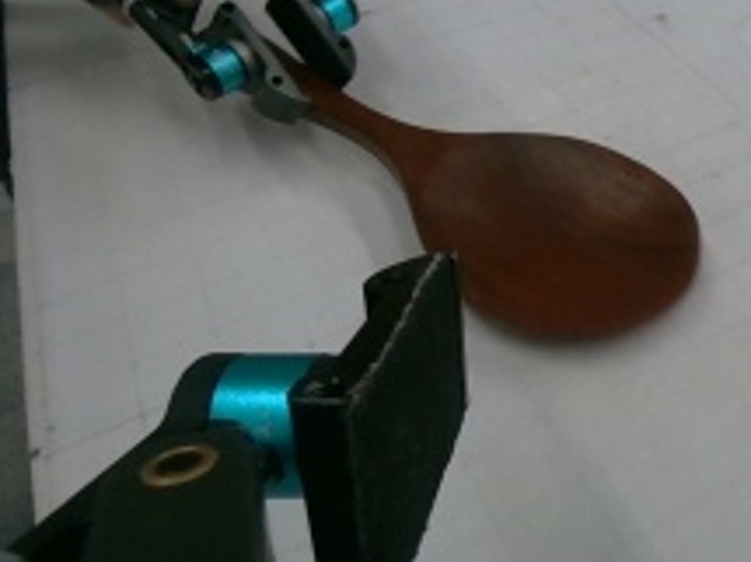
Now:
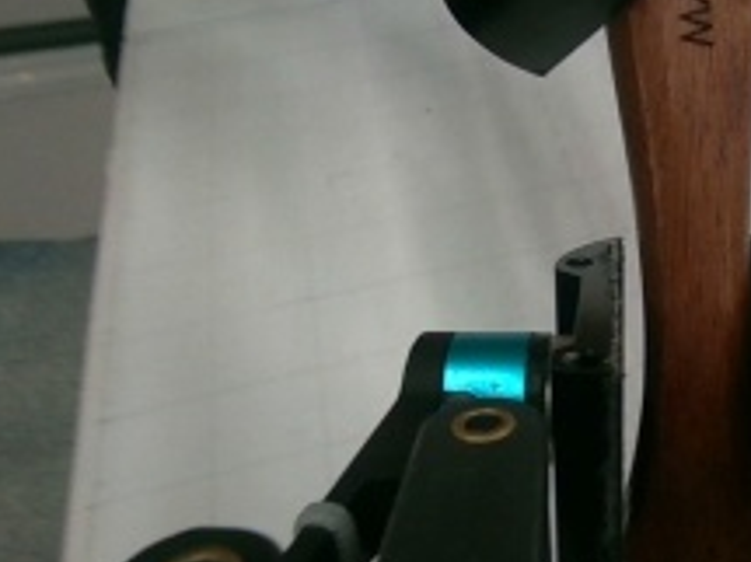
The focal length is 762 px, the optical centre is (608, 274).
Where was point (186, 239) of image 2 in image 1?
[81, 199]
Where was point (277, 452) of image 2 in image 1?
[167, 299]
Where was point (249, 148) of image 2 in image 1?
[120, 139]
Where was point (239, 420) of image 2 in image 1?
[137, 288]
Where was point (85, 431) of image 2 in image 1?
[25, 315]
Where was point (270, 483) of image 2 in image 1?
[164, 316]
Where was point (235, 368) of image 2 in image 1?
[130, 262]
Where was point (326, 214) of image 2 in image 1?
[184, 166]
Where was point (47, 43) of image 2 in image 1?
out of view
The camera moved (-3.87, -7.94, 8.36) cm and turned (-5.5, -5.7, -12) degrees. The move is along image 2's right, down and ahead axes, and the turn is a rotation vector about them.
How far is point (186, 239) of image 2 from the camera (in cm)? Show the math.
Same point in image 1: (81, 199)
Lens distortion: small
Corrected for the turn = (81, 199) rotated by (5.5, 5.7, 12) degrees = (209, 35)
Parallax in y = 35 − 239 = -204 px
Pixels from centre = 35 − 274 = -239 px
Depth = (focal length × move down − pixels from centre × move ahead) / parallax = (762 × (-7.94) − (-239) × 8.36) / (-204) = (-6050.28 − (-1998.04)) / (-204) = -4052.24 / (-204) = 19.9 cm
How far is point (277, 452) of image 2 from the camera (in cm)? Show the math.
Same point in image 1: (167, 299)
Lens distortion: small
Corrected for the turn = (167, 299) rotated by (5.5, 5.7, 12) degrees = (272, 146)
Parallax in y = 146 − 452 = -306 px
Pixels from centre = 146 − 274 = -128 px
Depth = (focal length × move down − pixels from centre × move ahead) / parallax = (762 × (-7.94) − (-128) × 8.36) / (-306) = (-6050.28 − (-1070.08)) / (-306) = -4980.2 / (-306) = 16.3 cm
